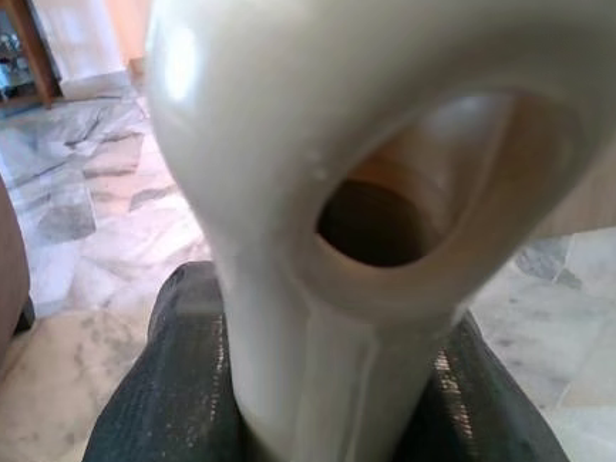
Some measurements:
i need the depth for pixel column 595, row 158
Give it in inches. I'd say 2.6 in.
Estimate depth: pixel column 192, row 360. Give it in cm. The depth is 6.6 cm.
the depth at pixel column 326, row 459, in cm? 6.4 cm from the camera.
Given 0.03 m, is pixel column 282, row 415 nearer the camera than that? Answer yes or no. no
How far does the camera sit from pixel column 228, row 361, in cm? Around 6.5 cm.
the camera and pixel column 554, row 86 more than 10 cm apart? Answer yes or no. no
